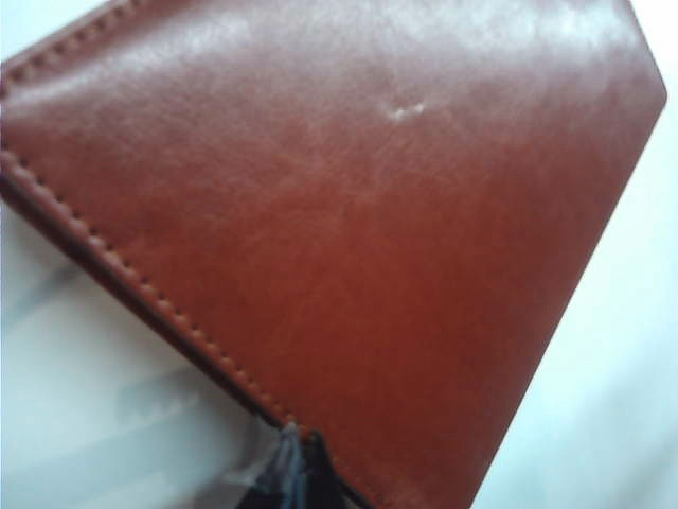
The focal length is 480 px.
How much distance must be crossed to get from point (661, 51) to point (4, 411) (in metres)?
0.393

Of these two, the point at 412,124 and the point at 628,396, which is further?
the point at 628,396

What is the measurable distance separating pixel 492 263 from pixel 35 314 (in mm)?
118

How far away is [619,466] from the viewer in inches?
10.43

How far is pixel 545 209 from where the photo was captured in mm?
155

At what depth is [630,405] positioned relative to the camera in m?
0.275

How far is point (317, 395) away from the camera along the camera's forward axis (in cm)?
11.4

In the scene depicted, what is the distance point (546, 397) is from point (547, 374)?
0.010 metres

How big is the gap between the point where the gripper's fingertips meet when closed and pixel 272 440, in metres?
0.051

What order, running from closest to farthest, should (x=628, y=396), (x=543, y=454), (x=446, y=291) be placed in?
(x=446, y=291) < (x=543, y=454) < (x=628, y=396)

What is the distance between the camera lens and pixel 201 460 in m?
0.131

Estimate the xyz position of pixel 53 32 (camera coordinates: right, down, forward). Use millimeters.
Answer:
(-57, -44, 94)

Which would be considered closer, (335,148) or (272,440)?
(335,148)

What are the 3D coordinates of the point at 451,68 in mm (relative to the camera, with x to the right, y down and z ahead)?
(28, -51, 132)

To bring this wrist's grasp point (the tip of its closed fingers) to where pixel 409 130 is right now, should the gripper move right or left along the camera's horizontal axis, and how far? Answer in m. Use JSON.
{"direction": "right", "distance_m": 0.025}

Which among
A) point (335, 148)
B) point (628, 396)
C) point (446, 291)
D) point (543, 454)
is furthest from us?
point (628, 396)

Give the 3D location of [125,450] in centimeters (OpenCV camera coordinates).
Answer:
(-5.5, 4.8, 12.0)

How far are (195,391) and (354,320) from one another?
4.9 centimetres

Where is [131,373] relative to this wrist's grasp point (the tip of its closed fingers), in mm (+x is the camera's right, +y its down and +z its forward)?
(-45, -8, 26)

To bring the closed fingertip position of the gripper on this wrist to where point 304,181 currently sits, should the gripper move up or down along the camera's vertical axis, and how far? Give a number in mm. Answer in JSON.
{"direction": "up", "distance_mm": 55}

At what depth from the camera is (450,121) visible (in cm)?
13.2

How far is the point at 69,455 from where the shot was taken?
0.112 metres

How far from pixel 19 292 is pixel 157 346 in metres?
0.033

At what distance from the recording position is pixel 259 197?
0.340 ft

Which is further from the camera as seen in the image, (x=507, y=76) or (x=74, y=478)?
(x=507, y=76)

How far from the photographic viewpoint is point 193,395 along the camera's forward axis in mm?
130
